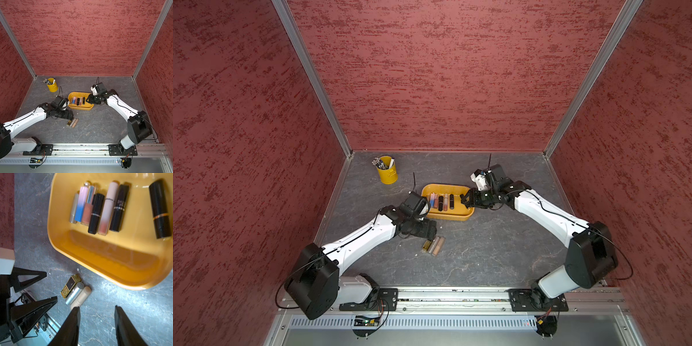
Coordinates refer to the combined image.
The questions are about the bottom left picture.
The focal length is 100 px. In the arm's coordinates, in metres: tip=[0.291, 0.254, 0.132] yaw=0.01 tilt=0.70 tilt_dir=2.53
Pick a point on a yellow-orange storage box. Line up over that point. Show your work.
Yellow-orange storage box: at (109, 276)
Going straight down, the gripper lands at: (131, 280)
Offset right in the image: about -0.017 m
Offset up in the image: about 0.019 m
Image right, in the arm's axes = (cos(yaw), sin(yaw)) = (cos(0.01), sin(0.01)) = (1.000, 0.010)
Image up, in the arm's axes = (-sin(yaw), cos(yaw)) = (-0.010, 1.000)
Move = offset right * image right + offset up * image up = -0.017 * (1.000, 0.010) + 0.019 * (-0.010, 1.000) = (-0.017, 0.019) m
Goal = tip + move = (0.291, 0.254) + (-0.017, 0.019) = (0.274, 0.273) m
Length of the move = sqrt((-0.017)^2 + 0.019^2) = 0.025 m
Lined up to begin with (within 0.02 m)? 0.025 >= 0.02, so no
